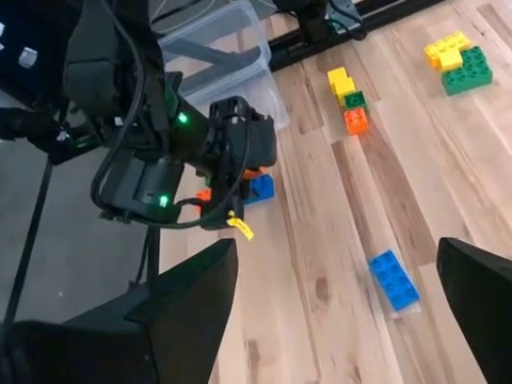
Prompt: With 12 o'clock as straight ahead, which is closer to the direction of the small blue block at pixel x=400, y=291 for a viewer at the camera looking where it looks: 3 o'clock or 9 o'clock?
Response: 3 o'clock

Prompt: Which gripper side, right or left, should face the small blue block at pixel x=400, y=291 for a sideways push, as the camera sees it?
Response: Right

